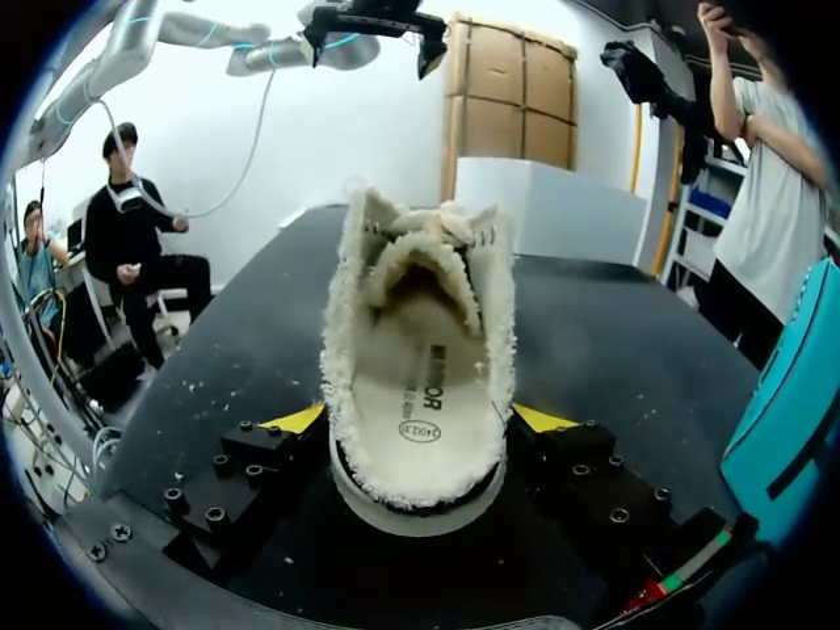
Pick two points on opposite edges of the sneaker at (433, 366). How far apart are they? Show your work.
Actual span ≈ 7.1 cm
Opposite edges: (321, 356), (514, 374)
Span in the image = √((514 - 321)² + (374 - 356)²) = 194 px
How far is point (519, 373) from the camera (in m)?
0.173
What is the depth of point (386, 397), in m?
0.119
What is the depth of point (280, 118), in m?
1.140
